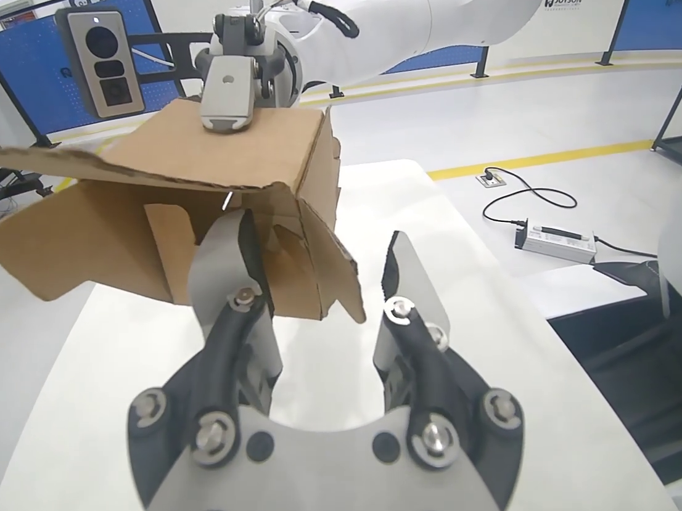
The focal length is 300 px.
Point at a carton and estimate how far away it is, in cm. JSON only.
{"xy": [130, 226], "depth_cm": 12.1}
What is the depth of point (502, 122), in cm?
210.7
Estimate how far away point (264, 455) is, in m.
0.06
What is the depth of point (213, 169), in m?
0.10
